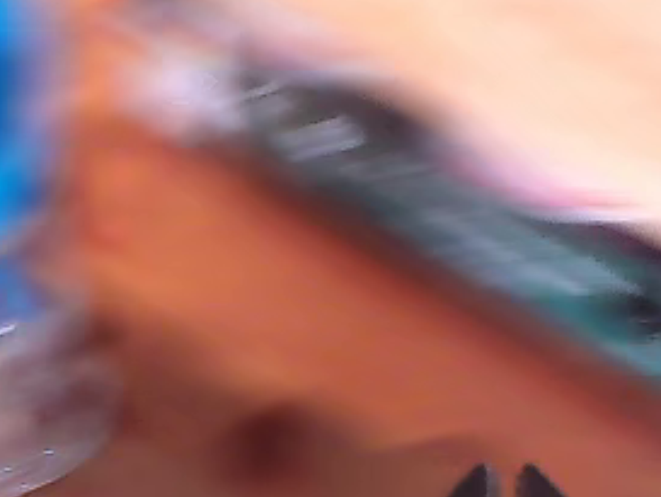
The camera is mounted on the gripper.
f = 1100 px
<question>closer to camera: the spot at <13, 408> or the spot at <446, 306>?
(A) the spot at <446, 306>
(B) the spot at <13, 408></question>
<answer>B</answer>
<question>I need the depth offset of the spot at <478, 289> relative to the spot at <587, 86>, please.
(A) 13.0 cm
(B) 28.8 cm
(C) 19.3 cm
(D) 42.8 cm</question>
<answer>A</answer>
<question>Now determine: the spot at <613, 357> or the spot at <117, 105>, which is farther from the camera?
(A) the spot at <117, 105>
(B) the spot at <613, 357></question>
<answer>A</answer>
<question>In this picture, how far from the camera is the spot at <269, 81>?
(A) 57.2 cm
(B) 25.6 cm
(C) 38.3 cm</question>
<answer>C</answer>
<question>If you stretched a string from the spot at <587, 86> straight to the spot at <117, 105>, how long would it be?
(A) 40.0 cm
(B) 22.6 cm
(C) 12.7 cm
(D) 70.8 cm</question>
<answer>B</answer>
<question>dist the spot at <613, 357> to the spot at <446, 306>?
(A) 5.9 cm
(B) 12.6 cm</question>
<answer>A</answer>
